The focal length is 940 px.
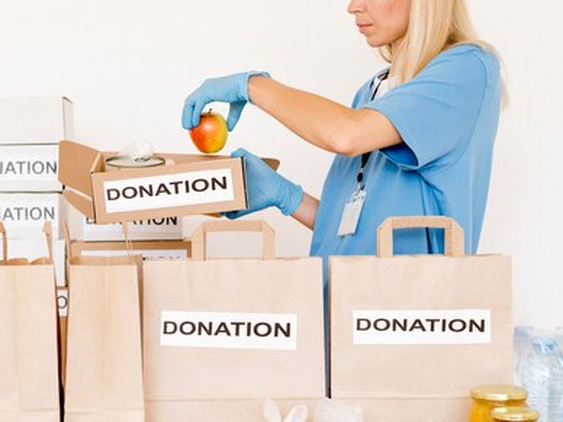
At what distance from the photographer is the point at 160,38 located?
9.77ft

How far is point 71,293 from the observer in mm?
1320

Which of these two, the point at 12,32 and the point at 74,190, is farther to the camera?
the point at 12,32

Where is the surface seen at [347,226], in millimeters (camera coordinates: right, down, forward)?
(134, 32, 1899)

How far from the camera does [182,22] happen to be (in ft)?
9.75

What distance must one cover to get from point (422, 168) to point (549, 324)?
1386mm

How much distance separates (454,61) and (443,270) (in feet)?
1.82

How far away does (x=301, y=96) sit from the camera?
172 cm

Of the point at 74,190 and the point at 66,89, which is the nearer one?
the point at 74,190

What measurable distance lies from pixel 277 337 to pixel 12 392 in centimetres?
38

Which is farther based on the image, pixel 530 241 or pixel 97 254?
pixel 530 241

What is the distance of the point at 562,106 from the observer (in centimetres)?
297

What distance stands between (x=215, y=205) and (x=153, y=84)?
1.59 metres

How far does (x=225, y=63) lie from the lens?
2964 millimetres

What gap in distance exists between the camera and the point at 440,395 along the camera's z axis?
137 cm

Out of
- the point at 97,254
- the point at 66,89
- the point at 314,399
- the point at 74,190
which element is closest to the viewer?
the point at 314,399

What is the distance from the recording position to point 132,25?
9.76 feet

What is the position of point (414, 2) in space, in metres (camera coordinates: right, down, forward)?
(0.27, -0.43, 1.93)

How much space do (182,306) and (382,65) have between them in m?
1.83

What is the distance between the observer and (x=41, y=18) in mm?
2974

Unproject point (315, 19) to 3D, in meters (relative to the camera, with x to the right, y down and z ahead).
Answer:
(0.11, -0.61, 2.97)

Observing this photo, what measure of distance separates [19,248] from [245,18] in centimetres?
110

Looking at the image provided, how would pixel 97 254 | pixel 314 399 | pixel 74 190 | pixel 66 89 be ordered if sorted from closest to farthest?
1. pixel 314 399
2. pixel 74 190
3. pixel 97 254
4. pixel 66 89
